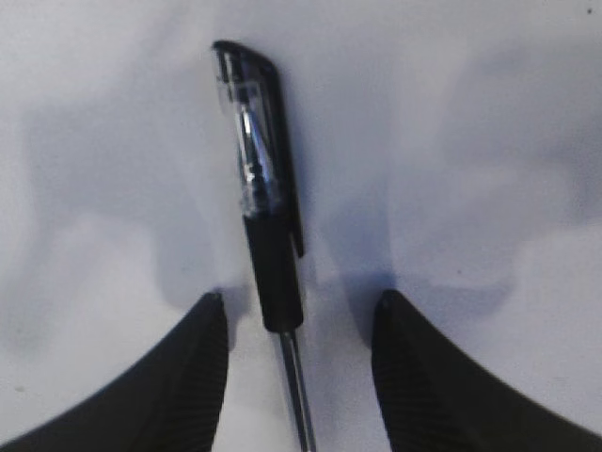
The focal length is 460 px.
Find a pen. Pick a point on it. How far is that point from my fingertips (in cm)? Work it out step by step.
Where the fingertips would meet: at (298, 305), depth ≈ 12.1 cm
Pen: at (247, 75), depth ≈ 10.1 cm
Ahead = object depth − fingertip depth = 10.1 − 12.1 = -2.0 cm
Right of the fingertips ≈ -1.1 cm
Down from the fingertips ≈ -5.4 cm
Distance = √(ahead² + right² + down²) = √((-2.0)² + (-1.1)² + (-5.4)²) = 5.9 cm
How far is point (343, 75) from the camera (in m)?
0.105
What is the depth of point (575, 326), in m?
0.120
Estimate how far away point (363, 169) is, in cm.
11.1
